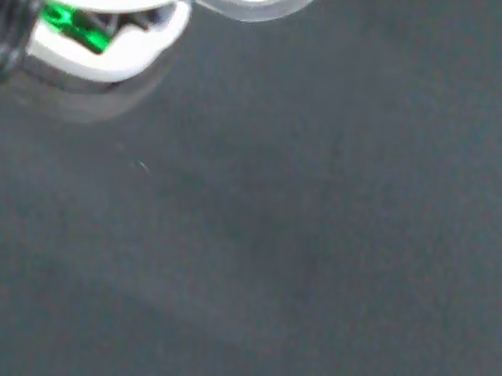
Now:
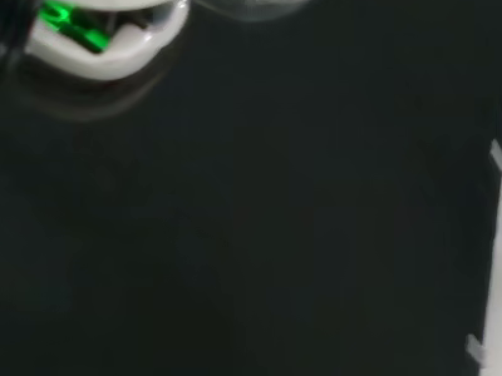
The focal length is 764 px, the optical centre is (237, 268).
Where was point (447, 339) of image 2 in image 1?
out of view
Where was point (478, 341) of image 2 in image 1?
out of view
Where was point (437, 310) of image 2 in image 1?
out of view
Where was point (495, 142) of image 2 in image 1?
out of view
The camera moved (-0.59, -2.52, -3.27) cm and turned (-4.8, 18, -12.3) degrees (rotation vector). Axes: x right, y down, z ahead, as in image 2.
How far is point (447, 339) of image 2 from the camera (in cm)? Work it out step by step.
Same point in image 1: out of view, so can't triangulate
Estimated depth ≈ 73.9 cm
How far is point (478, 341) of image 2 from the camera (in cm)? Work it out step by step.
Same point in image 1: out of view, so can't triangulate
Estimated depth ≈ 80.0 cm
